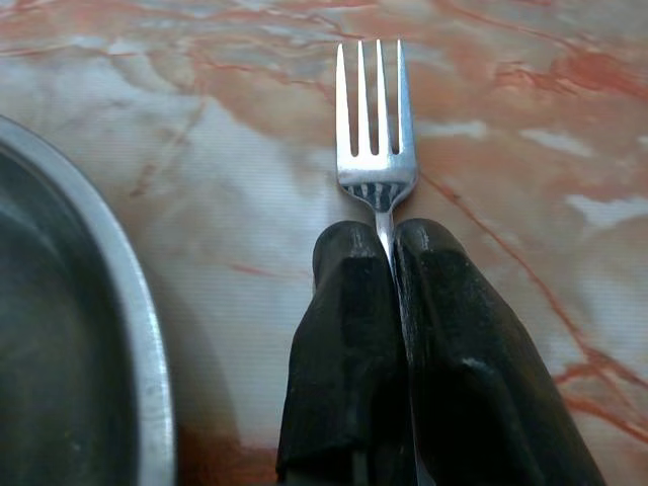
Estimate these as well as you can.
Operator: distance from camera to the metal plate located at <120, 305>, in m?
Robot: 0.083 m.
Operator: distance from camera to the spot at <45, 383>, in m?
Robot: 0.093 m.
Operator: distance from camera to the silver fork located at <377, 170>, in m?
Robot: 0.132 m.
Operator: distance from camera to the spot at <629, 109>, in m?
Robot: 0.152 m.
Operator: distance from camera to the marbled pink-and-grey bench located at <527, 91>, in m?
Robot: 0.155 m.
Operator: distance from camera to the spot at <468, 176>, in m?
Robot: 0.131 m.
